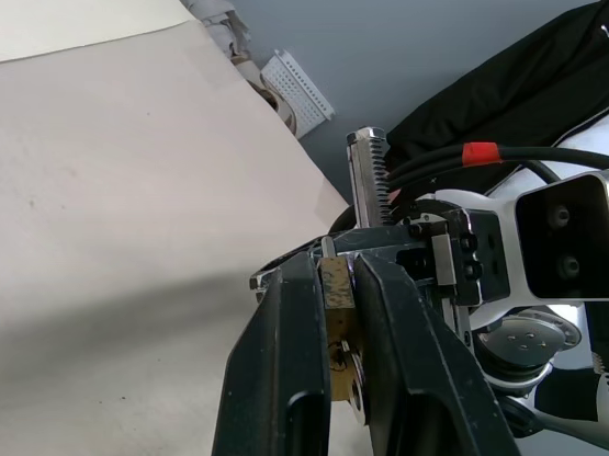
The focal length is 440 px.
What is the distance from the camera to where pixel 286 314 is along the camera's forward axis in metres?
0.072

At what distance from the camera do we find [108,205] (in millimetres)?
260

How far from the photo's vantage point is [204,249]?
314mm

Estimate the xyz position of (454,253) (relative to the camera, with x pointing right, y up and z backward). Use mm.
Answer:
(54, -9, -158)

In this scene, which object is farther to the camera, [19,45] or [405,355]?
[19,45]

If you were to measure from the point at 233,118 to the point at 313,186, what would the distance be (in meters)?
0.144

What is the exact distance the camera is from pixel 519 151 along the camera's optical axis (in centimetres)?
18.7

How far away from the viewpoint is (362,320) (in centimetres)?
8.4

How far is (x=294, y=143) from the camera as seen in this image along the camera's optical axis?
0.612 metres

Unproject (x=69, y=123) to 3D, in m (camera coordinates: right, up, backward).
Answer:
(-0.148, 0.066, -0.269)

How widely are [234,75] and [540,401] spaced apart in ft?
1.610

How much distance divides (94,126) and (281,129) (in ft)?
1.107

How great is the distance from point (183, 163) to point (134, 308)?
0.155 meters

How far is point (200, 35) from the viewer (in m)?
0.541

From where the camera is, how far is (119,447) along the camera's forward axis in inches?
7.17

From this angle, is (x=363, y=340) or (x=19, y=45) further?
(x=19, y=45)

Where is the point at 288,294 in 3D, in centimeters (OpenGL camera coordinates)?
(-0.3, -1.2, -7.7)

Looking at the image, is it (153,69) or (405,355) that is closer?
(405,355)

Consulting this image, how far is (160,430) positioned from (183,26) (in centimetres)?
46.1

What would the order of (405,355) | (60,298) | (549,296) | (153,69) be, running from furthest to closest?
(153,69) > (60,298) > (549,296) > (405,355)

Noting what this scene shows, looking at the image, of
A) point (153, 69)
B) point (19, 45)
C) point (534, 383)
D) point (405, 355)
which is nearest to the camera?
point (405, 355)

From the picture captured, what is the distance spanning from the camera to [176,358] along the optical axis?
0.236 m

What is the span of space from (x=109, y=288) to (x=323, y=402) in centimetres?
19.7
